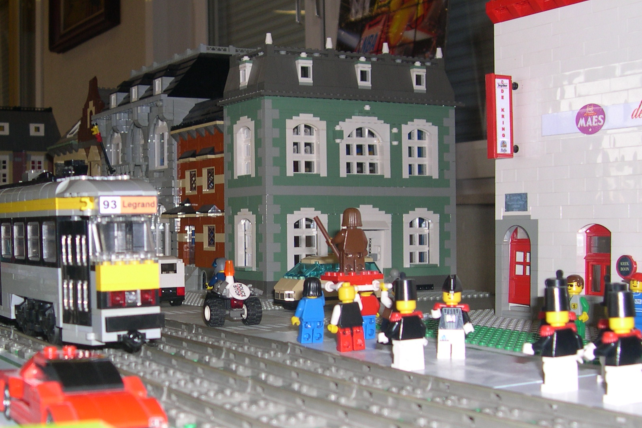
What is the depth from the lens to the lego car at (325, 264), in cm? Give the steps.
Opposite edges: (273, 297), (375, 262)
Physical span across the line of sight ≈ 10.2 cm
Span in the image = √((375 - 273)² + (297 - 262)²) = 108 px
Focal length ≈ 990 px
Distance = focal length · physical span / span in the image = 990 · 10.2 / 108 = 93.5 cm
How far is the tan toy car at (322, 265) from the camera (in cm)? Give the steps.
Opposite edges: (273, 301), (376, 264)
Physical span across the line of sight ≈ 10.3 cm
Span in the image = √((376 - 273)² + (301 - 264)²) = 109 px
Distance = focal length · physical span / span in the image = 990 · 10.3 / 109 = 93.6 cm
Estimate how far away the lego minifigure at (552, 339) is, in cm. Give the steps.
Opposite edges: (545, 279), (576, 390)
Physical span across the line of sight ≈ 5.4 cm
Span in the image = √((576 - 545)² + (390 - 279)²) = 115 px
Distance = focal length · physical span / span in the image = 990 · 5.4 / 115 = 46.5 cm
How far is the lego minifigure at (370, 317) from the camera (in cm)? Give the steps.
Opposite edges: (367, 290), (374, 337)
Physical span across the line of sight ≈ 3.2 cm
Span in the image = √((374 - 367)² + (337 - 290)²) = 48 px
Distance = focal length · physical span / span in the image = 990 · 3.2 / 48 = 66.0 cm
